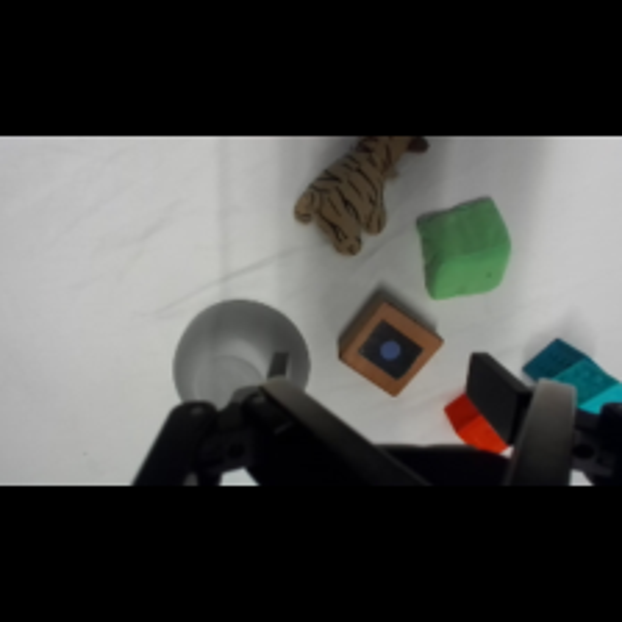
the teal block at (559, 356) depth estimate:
397 mm
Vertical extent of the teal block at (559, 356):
44 mm
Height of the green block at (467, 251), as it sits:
48 mm
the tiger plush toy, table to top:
76 mm
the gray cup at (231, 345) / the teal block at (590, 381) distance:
392 mm
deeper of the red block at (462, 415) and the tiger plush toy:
the red block
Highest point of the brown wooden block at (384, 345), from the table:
38 mm
